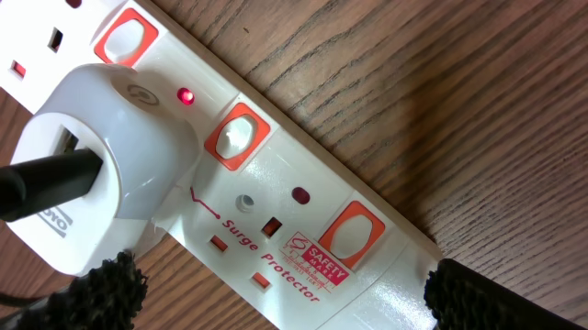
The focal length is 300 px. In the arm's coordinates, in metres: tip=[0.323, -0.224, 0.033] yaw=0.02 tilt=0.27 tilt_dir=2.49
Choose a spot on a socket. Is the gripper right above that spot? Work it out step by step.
Socket: pixel (277, 220)
Where the gripper would land: (299, 248)
Offset right in the picture: about -0.009 m
Offset up in the picture: about 0.010 m
Picture right, in the arm's axes = (cos(yaw), sin(yaw)) = (cos(0.02), sin(0.02)) = (1.000, 0.020)
Picture up, in the arm's axes = (-sin(yaw), cos(yaw)) = (-0.020, 1.000)
Move = offset right * picture right + offset up * picture up = -0.009 * (1.000, 0.020) + 0.010 * (-0.020, 1.000) = (-0.009, 0.010) m
Target = tip + move = (0.323, -0.224) + (-0.009, 0.010) = (0.314, -0.214) m
Length of the move = sqrt((-0.009)^2 + 0.010^2) = 0.013 m
Lined up (within 0.02 m)? 0.013 < 0.02, so yes
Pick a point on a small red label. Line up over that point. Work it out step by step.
Small red label: pixel (317, 259)
Where the gripper would land: (299, 248)
Offset right in the picture: about 0.006 m
Offset up in the picture: about -0.003 m
Picture right, in the arm's axes = (cos(yaw), sin(yaw)) = (cos(0.02), sin(0.02)) = (1.000, 0.020)
Picture up, in the arm's axes = (-sin(yaw), cos(yaw)) = (-0.020, 1.000)
Move = offset right * picture right + offset up * picture up = 0.006 * (1.000, 0.020) + (-0.003) * (-0.020, 1.000) = (0.006, -0.003) m
Target = tip + move = (0.323, -0.224) + (0.006, -0.003) = (0.329, -0.227) m
Length of the move = sqrt(0.006^2 + (-0.003)^2) = 0.007 m
Lined up before the move (within 0.02 m)? 0.007 < 0.02, so yes
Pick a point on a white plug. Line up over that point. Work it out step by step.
White plug: pixel (111, 174)
Where the gripper would land: (299, 248)
Offset right in the picture: about -0.046 m
Offset up in the picture: about 0.035 m
Picture right, in the arm's axes = (cos(yaw), sin(yaw)) = (cos(0.02), sin(0.02)) = (1.000, 0.020)
Picture up, in the arm's axes = (-sin(yaw), cos(yaw)) = (-0.020, 1.000)
Move = offset right * picture right + offset up * picture up = -0.046 * (1.000, 0.020) + 0.035 * (-0.020, 1.000) = (-0.047, 0.034) m
Target = tip + move = (0.323, -0.224) + (-0.047, 0.034) = (0.276, -0.190) m
Length of the move = sqrt((-0.047)^2 + 0.034^2) = 0.058 m
Lined up before the move (within 0.02 m)? 0.058 >= 0.02, so no
